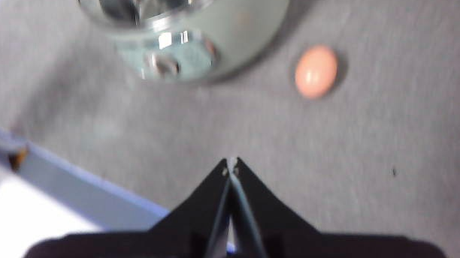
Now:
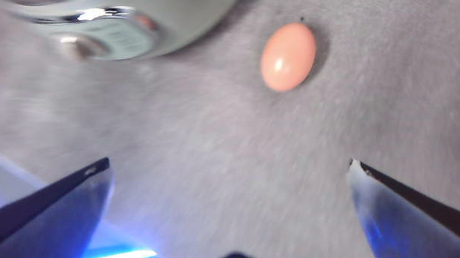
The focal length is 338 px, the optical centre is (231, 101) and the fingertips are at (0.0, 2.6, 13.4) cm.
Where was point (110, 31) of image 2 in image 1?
[182, 51]
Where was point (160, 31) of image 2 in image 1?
[218, 56]
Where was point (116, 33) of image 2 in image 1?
[187, 53]
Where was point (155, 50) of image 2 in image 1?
[214, 71]
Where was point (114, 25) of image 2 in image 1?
[186, 47]
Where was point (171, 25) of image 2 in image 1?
[226, 50]
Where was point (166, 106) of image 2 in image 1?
[218, 117]
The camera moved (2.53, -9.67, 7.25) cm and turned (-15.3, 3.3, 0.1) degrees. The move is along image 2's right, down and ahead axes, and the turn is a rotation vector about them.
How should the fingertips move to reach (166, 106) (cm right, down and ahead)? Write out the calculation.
Match in image 1: (218, 117)
Lens distortion: small
Without the rotation = (218, 117) rotated by (15.3, -3.3, -0.1) degrees = (198, 25)
Parallax in y = 25 − 106 = -81 px
Pixels from centre = 25 − 101 = -76 px
Depth = (focal length × move down − pixels from centre × move ahead) / parallax = (338 × (-9.67) − (-76) × 7.25) / (-81) = (-3268.46 − (-551)) / (-81) = -2717.46 / (-81) = 33.5 cm
Right of the camera = (x − centre x) × depth / focal length = (166 − 231) × 33.5 / 338 = -6.4 cm
Down from the camera = (y − centre y) × depth / focal length = (106 − 101) × 33.5 / 338 = 0.5 cm
From the fingertips = (right, down, depth) − fingertips = (-6.4, 0.5, 33.5) − (0.0, 2.6, 13.4) = (-6.4, -2.1, 20.1) cm
Between the fingers? no
